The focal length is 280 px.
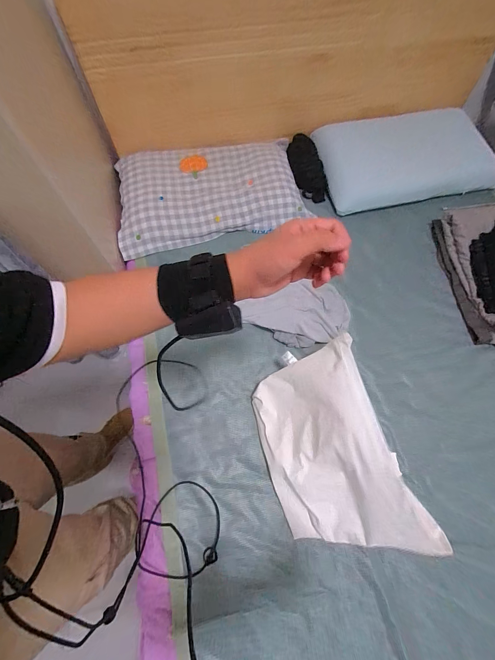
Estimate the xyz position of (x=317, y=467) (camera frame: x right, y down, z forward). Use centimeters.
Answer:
(15.4, 30.3, 62.3)

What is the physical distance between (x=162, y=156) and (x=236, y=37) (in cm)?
43.6

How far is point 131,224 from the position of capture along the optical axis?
96.6 cm

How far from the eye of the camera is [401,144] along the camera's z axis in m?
1.14

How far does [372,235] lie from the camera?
102.7cm

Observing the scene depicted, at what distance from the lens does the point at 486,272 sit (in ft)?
3.07

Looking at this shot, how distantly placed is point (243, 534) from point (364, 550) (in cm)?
29.5

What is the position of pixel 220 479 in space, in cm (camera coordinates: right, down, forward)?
(-7.0, 39.4, 74.5)

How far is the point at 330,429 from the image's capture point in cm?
60.8

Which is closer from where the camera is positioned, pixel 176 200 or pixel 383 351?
pixel 383 351

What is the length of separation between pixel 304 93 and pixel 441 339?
1.03 meters

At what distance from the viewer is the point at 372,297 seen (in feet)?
3.11

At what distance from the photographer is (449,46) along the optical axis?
40.18 inches

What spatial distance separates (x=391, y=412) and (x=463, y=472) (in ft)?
0.73

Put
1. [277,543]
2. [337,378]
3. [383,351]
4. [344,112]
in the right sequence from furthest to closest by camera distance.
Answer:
[344,112] → [383,351] → [277,543] → [337,378]

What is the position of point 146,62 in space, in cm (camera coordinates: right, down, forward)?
(-32.3, -85.6, 90.1)

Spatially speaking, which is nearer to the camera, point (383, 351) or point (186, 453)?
point (186, 453)

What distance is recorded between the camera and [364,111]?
45.36 inches

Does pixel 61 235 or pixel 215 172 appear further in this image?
pixel 215 172

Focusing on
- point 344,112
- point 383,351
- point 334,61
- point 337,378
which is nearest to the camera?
point 337,378

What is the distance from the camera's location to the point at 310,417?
2.126ft

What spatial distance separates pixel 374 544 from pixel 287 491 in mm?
197

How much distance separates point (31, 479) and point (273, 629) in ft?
2.03
